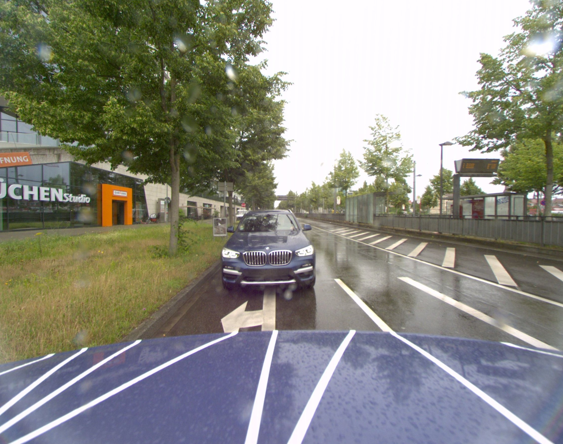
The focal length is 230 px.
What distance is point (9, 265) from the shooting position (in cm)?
577

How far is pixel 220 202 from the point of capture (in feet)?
222

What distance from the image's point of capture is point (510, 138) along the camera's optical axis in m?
8.07

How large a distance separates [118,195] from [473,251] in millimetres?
27564

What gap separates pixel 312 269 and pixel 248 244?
4.48 feet

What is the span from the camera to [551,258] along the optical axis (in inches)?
267

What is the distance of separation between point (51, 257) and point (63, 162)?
49.1ft

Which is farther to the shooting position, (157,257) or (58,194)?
(58,194)

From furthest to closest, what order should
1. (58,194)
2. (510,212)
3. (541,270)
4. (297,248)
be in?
(510,212) → (58,194) → (541,270) → (297,248)

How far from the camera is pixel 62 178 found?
60.0m

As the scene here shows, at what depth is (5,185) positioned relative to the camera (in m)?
13.3

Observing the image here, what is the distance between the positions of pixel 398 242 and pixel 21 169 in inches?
915

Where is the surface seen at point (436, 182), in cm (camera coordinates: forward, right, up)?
(2682, 1784, 459)

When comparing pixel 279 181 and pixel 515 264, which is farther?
pixel 279 181

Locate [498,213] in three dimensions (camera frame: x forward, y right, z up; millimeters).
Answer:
(21540, 19875, 850)

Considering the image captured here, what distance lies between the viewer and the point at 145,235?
1284 cm

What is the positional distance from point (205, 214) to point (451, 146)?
150 feet

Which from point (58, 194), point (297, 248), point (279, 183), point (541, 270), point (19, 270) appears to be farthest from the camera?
point (279, 183)

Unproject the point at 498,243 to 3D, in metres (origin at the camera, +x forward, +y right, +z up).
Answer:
(8.49, 7.82, -0.78)

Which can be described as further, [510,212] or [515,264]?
[510,212]

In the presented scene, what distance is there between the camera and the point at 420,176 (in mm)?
32570

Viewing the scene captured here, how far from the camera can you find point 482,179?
411 inches

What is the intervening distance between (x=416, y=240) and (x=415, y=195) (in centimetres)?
2412
